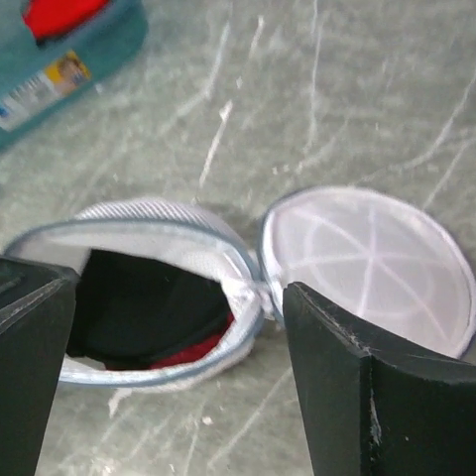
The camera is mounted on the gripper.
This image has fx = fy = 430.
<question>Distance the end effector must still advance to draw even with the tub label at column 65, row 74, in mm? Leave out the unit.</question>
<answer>373</answer>
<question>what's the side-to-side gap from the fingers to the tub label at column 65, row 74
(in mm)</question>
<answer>left: 143</answer>
